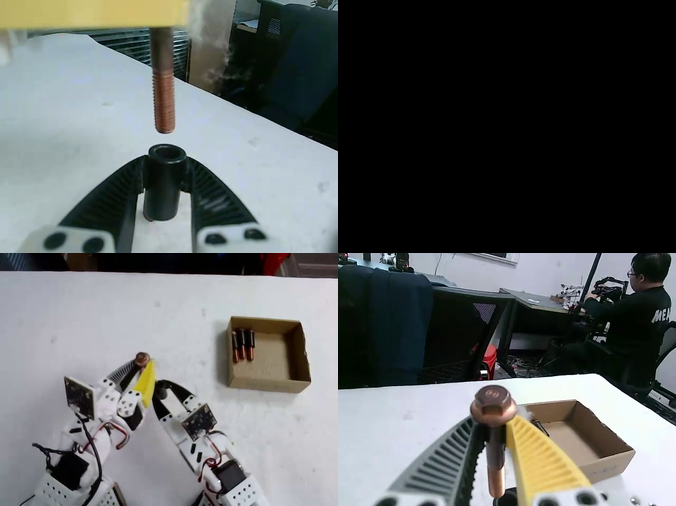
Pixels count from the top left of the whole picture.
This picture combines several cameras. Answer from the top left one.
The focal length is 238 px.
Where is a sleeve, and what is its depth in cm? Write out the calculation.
Location: (165, 182)
Opposite edges: (162, 220), (168, 144)
Size in pixels = sqrt((168 - 162)^2 + (220 - 144)^2) = 76 px
Actual size: about 4.2 cm
Depth = focal length * actual size / size in pixels = 238 * 4.2 / 76 = 13.2 cm
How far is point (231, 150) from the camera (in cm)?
35.2
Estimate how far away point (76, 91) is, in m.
0.425
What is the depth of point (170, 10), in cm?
7.5
